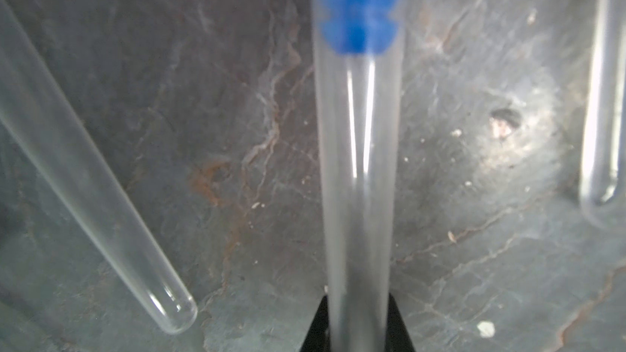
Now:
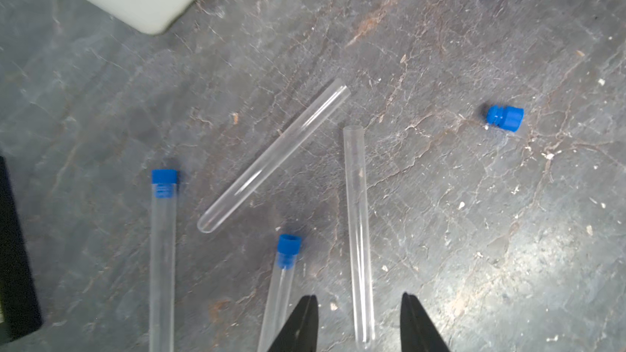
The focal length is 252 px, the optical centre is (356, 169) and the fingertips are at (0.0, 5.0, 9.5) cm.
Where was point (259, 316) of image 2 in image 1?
[305, 181]
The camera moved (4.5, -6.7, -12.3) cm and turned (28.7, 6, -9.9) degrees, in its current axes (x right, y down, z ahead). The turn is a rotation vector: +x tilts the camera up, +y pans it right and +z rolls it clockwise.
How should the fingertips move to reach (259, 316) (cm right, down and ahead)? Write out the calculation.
Same point in image 1: (305, 181)
Lens distortion: small
Corrected for the turn = (305, 181) rotated by (-28.7, -6, 9.9) degrees = (252, 311)
Shift in x = 252 - 259 = -7 px, too small to triangulate
Depth ≈ 19.0 cm
Right of the camera ≈ -7.3 cm
Down from the camera ≈ 10.4 cm
From the fingertips = (right, down, depth) - fingertips = (-7.3, 10.4, 19.0) - (0.0, 5.0, 9.5) = (-7.3, 5.4, 9.5) cm
Is that point where the fingertips would close? no
